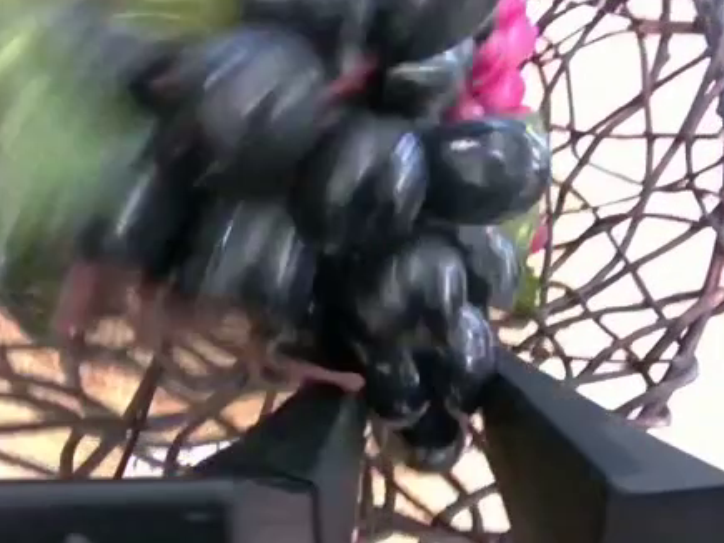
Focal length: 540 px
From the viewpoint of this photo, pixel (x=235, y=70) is 80 millimetres away.
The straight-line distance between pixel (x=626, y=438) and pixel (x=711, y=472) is 9 millimetres.
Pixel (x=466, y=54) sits 96 millimetres from the camera.
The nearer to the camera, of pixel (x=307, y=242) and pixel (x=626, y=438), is pixel (x=626, y=438).
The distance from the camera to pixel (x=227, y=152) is 82 millimetres.
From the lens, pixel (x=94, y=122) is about 84 millimetres away.
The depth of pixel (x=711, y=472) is 59 millimetres.
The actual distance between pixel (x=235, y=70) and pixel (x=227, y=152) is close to 12 millimetres.
